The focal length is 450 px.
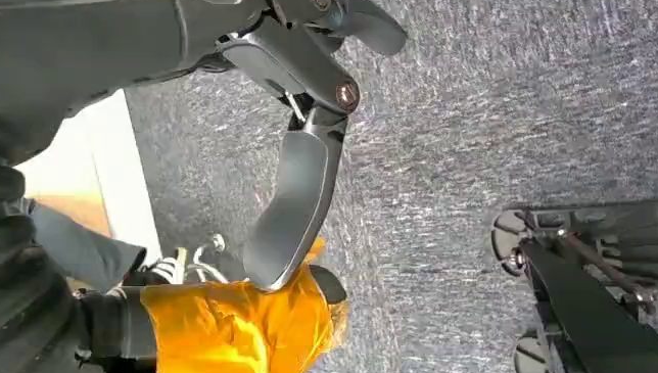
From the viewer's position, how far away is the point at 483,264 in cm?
68.6

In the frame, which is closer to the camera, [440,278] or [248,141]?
[440,278]

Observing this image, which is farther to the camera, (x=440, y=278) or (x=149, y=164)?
(x=149, y=164)

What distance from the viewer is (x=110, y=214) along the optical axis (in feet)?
4.40

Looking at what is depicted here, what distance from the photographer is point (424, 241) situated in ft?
2.46

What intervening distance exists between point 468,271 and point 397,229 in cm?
13.9

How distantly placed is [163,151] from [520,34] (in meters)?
1.00

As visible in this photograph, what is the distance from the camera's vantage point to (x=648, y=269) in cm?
54.6

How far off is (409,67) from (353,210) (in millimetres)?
280

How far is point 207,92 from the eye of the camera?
3.636 ft

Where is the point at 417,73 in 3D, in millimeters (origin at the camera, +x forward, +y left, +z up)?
(715, -144, 185)

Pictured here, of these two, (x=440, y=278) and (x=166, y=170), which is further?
(x=166, y=170)

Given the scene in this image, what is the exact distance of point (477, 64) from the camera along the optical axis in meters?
0.65

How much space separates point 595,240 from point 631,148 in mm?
126

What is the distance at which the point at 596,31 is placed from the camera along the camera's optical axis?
0.54 meters

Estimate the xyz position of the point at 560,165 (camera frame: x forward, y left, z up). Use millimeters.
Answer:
(594, -311, 29)

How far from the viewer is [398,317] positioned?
80.1cm

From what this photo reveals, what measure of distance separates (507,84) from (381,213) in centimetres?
30.5

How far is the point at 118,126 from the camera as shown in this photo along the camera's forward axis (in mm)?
1358

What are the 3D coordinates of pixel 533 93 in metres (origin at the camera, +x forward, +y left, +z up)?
(0.603, -0.281, 0.128)

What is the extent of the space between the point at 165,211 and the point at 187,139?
0.25m
